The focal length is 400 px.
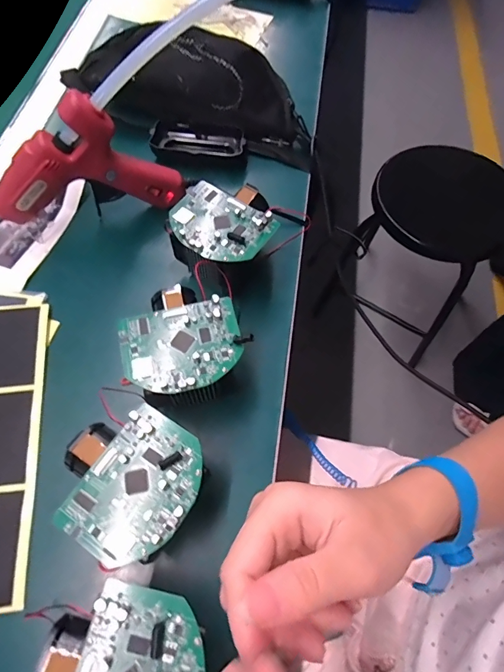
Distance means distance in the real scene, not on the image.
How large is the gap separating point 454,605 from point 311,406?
83.8cm

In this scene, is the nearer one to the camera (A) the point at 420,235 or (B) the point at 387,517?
(B) the point at 387,517

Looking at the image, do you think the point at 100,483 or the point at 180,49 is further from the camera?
the point at 180,49

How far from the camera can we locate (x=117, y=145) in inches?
20.16

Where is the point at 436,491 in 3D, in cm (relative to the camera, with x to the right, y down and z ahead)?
(9.6, 8.0, 20.7)

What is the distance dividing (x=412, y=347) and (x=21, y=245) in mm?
927

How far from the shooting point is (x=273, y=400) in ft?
1.189

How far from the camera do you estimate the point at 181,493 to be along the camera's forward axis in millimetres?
262

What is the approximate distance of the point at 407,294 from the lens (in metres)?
1.337

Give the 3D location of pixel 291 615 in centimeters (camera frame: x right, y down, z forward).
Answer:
(1.4, 9.6, 13.7)

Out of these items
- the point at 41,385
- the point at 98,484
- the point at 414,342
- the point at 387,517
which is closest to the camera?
the point at 387,517

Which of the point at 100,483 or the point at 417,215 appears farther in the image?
the point at 417,215

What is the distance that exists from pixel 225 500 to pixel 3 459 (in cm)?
18.6

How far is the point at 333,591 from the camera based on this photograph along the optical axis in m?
0.146

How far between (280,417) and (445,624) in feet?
0.621

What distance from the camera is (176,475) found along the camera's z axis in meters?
0.268

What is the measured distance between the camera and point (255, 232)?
36.2 centimetres

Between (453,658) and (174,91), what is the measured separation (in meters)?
0.596

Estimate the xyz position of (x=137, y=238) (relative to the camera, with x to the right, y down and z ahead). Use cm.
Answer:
(-13.0, -11.1, 45.4)

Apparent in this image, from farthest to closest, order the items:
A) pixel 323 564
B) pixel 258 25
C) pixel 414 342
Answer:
pixel 414 342 → pixel 258 25 → pixel 323 564

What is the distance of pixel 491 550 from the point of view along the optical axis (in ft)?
1.018

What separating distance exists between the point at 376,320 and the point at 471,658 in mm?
869

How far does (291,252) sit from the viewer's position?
0.433m
